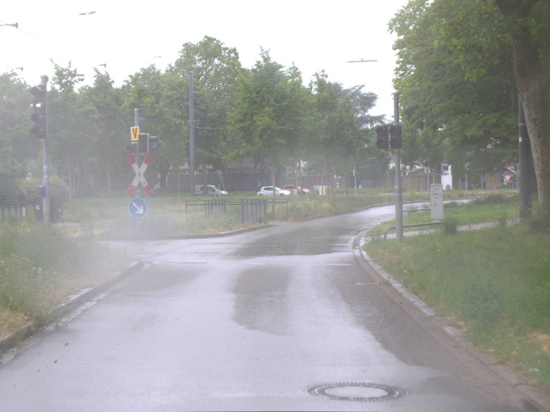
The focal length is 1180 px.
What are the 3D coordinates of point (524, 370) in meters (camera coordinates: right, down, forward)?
(2.05, 1.34, 9.66)

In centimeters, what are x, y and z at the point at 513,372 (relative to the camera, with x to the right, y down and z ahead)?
(200, 139, 991)

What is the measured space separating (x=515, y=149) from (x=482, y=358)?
44269 mm

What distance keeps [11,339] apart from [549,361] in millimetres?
4671

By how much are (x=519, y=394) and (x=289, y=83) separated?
44741 mm

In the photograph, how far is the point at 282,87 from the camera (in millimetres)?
53307

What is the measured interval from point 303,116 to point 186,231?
19026 mm

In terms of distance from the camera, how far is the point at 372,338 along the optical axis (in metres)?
12.3

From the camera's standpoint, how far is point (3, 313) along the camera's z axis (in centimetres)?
1219

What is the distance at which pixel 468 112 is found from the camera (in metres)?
56.7

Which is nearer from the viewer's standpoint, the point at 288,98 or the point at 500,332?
the point at 500,332

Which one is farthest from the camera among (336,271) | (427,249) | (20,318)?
(427,249)

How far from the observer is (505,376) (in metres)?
9.78

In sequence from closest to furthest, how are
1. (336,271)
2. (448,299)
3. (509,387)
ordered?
(509,387)
(448,299)
(336,271)

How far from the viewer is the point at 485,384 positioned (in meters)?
9.51

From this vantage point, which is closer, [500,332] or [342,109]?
[500,332]

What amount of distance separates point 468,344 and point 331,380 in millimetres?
2692

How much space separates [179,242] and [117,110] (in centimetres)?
2730

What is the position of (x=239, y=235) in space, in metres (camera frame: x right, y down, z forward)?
(-1.13, 0.93, 37.15)

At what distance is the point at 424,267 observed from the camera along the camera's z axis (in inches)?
827

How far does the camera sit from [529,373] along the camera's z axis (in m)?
9.51

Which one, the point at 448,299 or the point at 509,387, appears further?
the point at 448,299

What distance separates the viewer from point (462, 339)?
12169 millimetres
